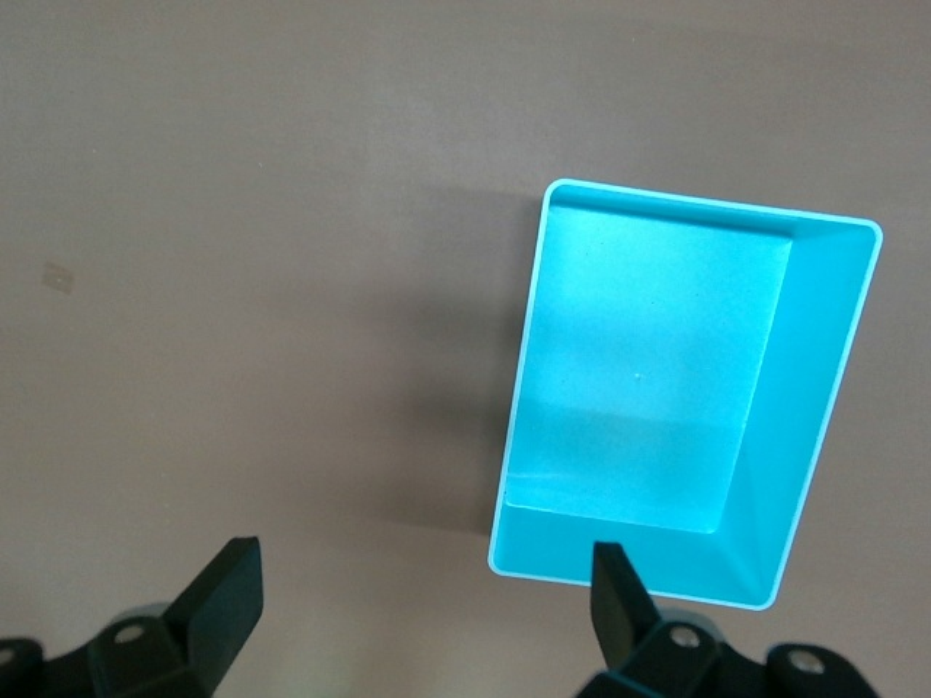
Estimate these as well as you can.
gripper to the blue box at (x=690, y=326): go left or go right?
right
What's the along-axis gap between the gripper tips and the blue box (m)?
0.359
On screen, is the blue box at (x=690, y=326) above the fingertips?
yes
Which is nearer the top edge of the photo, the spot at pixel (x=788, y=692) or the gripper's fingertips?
the gripper's fingertips
